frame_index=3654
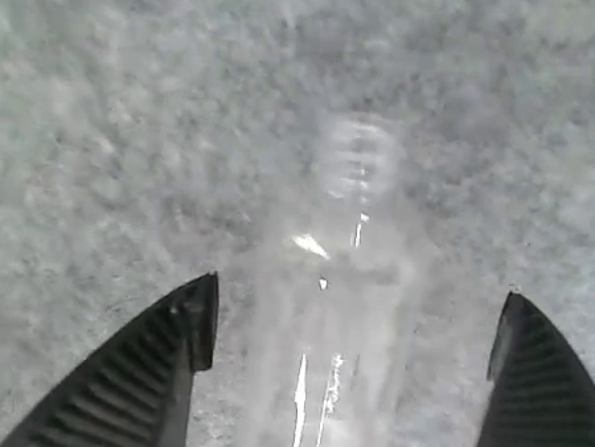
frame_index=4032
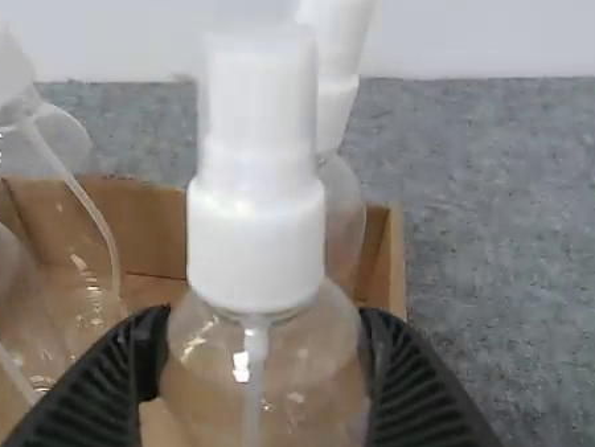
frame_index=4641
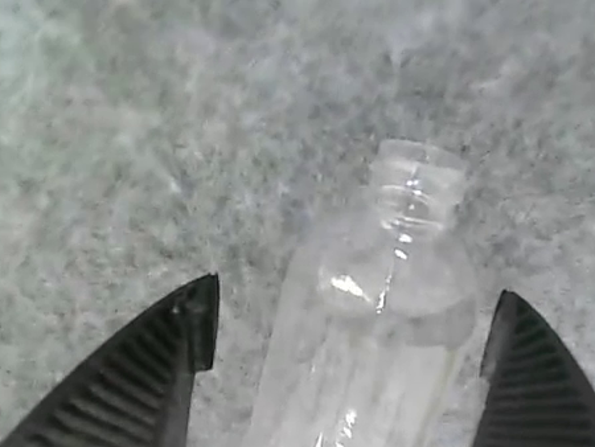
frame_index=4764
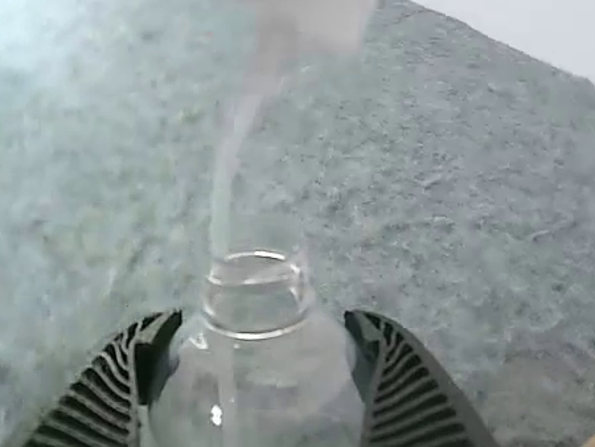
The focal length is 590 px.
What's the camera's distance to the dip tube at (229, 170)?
28.2 cm

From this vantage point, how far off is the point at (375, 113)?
32.1 cm

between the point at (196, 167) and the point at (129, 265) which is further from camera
the point at (196, 167)

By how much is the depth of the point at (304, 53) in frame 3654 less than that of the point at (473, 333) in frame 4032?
7.8 cm

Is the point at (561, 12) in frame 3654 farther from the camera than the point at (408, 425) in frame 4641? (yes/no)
no

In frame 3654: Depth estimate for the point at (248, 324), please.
18.6 cm

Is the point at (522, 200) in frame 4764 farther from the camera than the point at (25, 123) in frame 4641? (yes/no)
yes

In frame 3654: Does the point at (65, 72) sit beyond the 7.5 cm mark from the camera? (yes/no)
yes

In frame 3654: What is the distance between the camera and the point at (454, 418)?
20.3 cm

